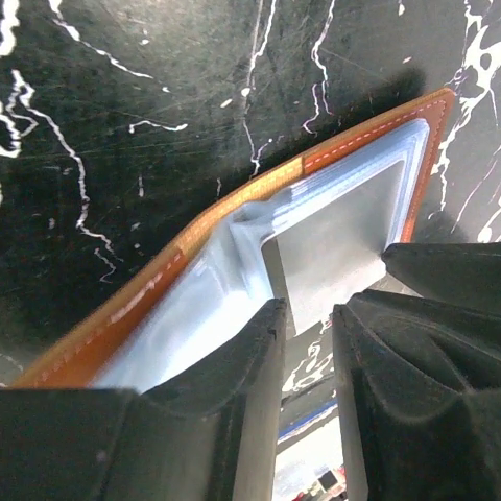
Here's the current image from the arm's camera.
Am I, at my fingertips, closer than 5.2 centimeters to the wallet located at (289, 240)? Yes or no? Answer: Yes
